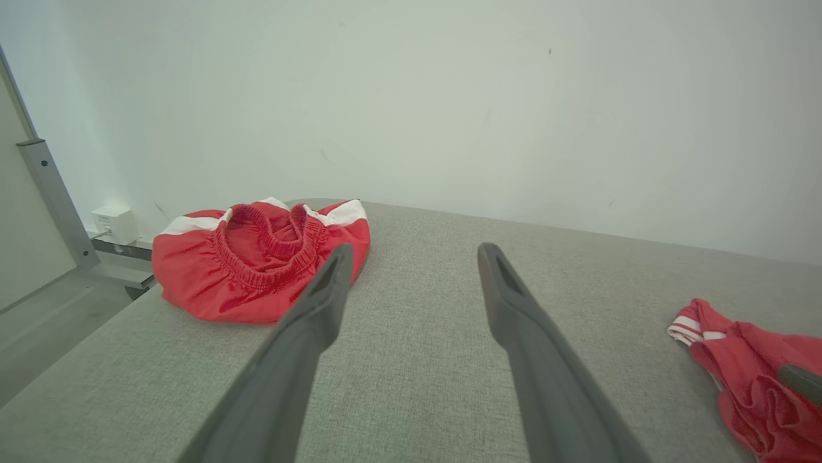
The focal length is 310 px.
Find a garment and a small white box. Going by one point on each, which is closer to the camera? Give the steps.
Garment: pixel (238, 258), depth ~ 25.8 cm
Small white box: pixel (112, 216), depth ~ 75.1 cm
Depths: 25.8 < 75.1
Closer to the camera: garment
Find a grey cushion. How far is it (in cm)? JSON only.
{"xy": [415, 399], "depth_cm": 20.8}
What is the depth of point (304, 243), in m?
0.294
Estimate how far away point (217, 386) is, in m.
0.210
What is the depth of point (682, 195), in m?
0.560
